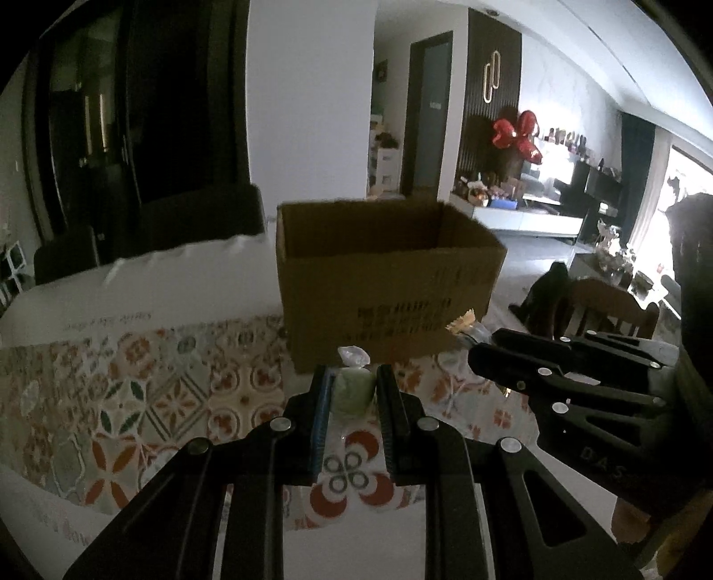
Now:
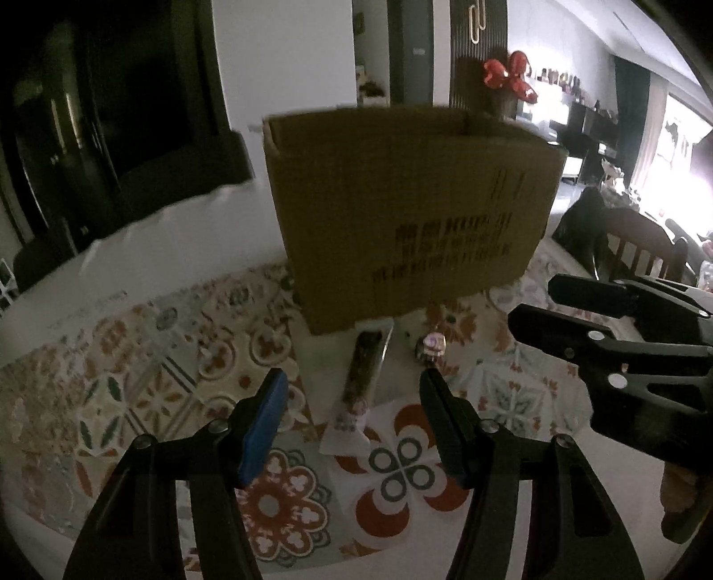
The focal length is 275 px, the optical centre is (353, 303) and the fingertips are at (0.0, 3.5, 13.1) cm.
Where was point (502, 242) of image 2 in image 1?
[444, 319]
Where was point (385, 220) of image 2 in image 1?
[351, 304]
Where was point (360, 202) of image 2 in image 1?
[336, 293]
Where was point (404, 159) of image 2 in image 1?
[366, 267]
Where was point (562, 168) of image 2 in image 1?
[505, 259]
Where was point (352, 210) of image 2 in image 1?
[330, 298]
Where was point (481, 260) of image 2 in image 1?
[427, 331]
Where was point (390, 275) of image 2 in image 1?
[354, 339]
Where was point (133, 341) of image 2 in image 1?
[155, 356]
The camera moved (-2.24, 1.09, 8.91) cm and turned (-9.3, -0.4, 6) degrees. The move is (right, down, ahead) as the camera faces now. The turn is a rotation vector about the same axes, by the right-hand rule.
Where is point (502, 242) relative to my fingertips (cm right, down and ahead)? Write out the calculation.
Match in image 1: (444, 319)
Lens distortion: too large to triangulate
Depth by eye ≈ 20.4 cm
Right of the camera ≈ 12.6 cm
Down from the camera ≈ -5.1 cm
From the fingertips = (right, down, depth) − fingertips = (12.6, -5.1, 20.4) − (0.0, 3.5, 13.1) = (12.6, -8.6, 7.3) cm
Is that point where the fingertips would close? no
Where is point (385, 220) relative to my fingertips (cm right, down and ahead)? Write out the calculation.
Match in image 1: (351, 304)
Lens distortion: too large to triangulate
Depth by eye ≈ 15.9 cm
Right of the camera ≈ 1.9 cm
Down from the camera ≈ -5.0 cm
From the fingertips = (right, down, depth) − fingertips = (1.9, -5.0, 15.9) − (0.0, 3.5, 13.1) = (1.9, -8.5, 2.8) cm
Is that point where the fingertips would close? no
